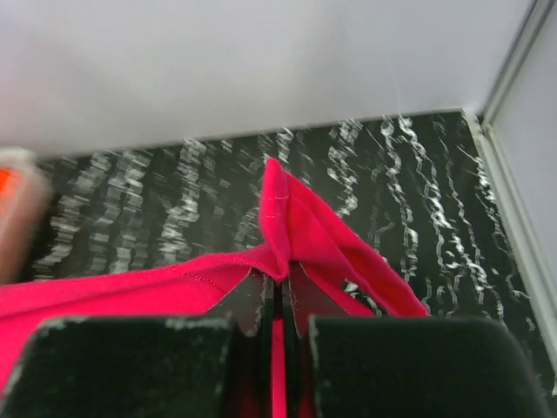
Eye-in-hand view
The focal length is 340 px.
which is deeper pixel (123, 98) or pixel (469, 346) -> pixel (123, 98)
which is deeper pixel (544, 352) or pixel (186, 73) -> pixel (186, 73)
which is deeper pixel (523, 177) or pixel (232, 161) -> pixel (232, 161)
What is the distance between pixel (123, 98) and pixel (261, 277), measured point to point, in mm? -> 707
How far away from the viewer does pixel (261, 277) sit, in mm? -> 108
